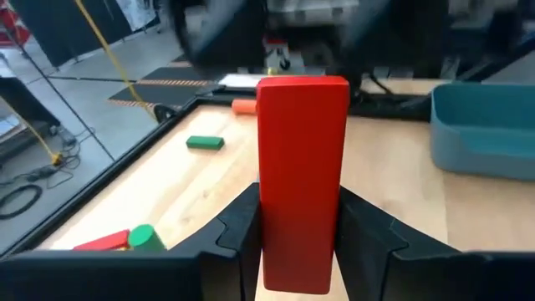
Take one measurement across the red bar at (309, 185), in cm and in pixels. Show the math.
True size ≈ 2.4 cm
Endpoints: (260, 185), (338, 185)
Apparent size = 338 - 260 = 78 px
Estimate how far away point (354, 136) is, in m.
0.49
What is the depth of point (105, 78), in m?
3.84
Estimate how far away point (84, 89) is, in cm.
359.3
